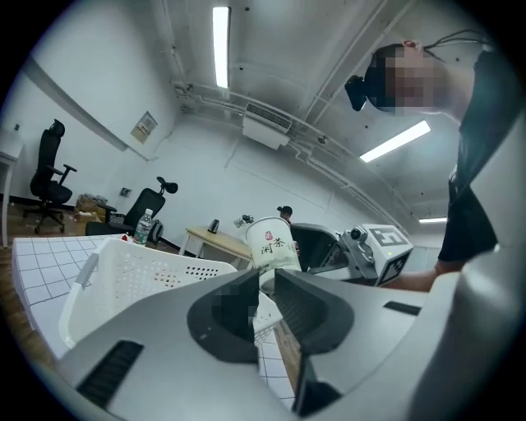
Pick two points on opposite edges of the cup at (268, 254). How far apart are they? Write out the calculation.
Real size ≈ 5.5 cm
Edges: (252, 260), (295, 247)
Size in the image = √((295 − 252)² + (260 − 247)²) = 45 px
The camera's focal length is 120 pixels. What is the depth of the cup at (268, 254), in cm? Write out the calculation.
Distance = focal length × real size / size in the image = 120 × 5.5 / 45 = 14.7 cm
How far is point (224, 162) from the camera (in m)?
2.572
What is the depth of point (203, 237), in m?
1.459
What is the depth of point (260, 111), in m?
1.888
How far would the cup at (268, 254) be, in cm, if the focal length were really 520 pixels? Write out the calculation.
Distance = focal length × real size / size in the image = 520 × 5.5 / 45 = 63.6 cm
